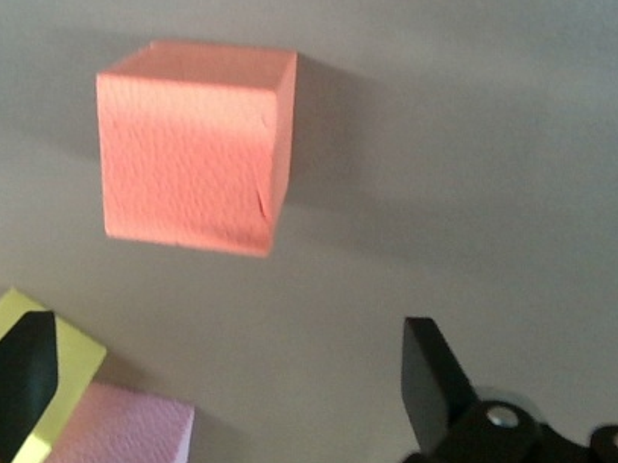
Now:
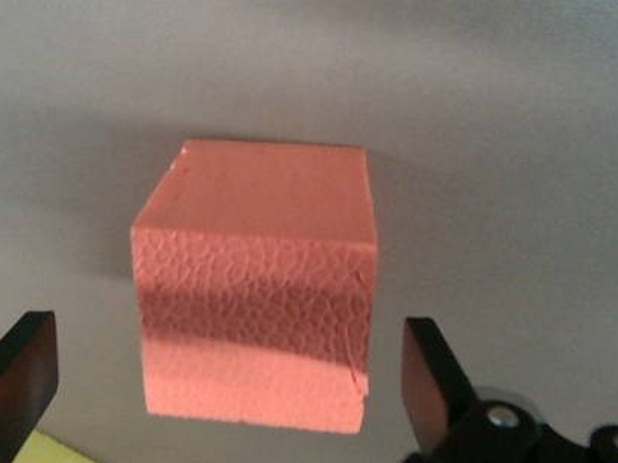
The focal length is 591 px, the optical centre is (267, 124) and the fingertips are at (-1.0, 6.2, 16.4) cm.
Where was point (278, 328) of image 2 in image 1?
[204, 162]
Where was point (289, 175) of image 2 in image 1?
[228, 59]
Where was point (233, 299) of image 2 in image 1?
[171, 137]
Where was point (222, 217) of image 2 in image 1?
[166, 74]
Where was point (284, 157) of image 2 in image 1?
[229, 50]
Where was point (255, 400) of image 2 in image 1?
[186, 224]
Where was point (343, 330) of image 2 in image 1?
[253, 164]
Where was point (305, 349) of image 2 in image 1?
[224, 181]
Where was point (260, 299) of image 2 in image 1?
[191, 137]
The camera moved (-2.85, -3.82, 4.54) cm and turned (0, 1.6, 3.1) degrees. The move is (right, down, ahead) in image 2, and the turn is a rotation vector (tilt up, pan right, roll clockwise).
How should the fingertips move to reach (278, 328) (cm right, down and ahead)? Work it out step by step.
Match in image 1: (204, 162)
Lens distortion: small
With the camera's turn undone = (204, 162) rotated by (0, -1.6, -3.1) degrees = (189, 166)
Disparity in y = 166 - 328 = -162 px
Pixels from centre = 166 - 124 = 42 px
Depth = (focal length * move down - pixels from centre * move ahead) / disparity = (591 * (-3.82) - 42 * 4.54) / (-162) = (-2257.62 - 190.68) / (-162) = -2448.3 / (-162) = 15.1 cm
Right of the camera = (x - centre x) * depth / focal length = (278 - 267) * 15.1 / 591 = 0.3 cm
Down from the camera = (y - centre y) * depth / focal length = (328 - 124) * 15.1 / 591 = 5.2 cm
Offset = (right, down, depth) - fingertips = (0.3, 5.2, 15.1) - (-1.0, 6.2, 16.4) = (1.3, -1.0, -1.3) cm
Is that point where the fingertips would close? maybe
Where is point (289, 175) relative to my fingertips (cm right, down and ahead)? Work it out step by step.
Match in image 1: (228, 59)
Lens distortion: small
With the camera's turn undone = (228, 59) rotated by (0, -1.6, -3.1) degrees = (208, 62)
Disparity in y = 62 - 175 = -113 px
Pixels from centre = 62 - 124 = -62 px
Depth = (focal length * move down - pixels from centre * move ahead) / disparity = (591 * (-3.82) - (-62) * 4.54) / (-113) = (-2257.62 - (-281.48)) / (-113) = -1976.14 / (-113) = 17.5 cm
Right of the camera = (x - centre x) * depth / focal length = (289 - 267) * 17.5 / 591 = 0.7 cm
Down from the camera = (y - centre y) * depth / focal length = (175 - 124) * 17.5 / 591 = 1.5 cm
Offset = (right, down, depth) - fingertips = (0.7, 1.5, 17.5) - (-1.0, 6.2, 16.4) = (1.7, -4.7, 1.1) cm
Is that point where the fingertips would close? no
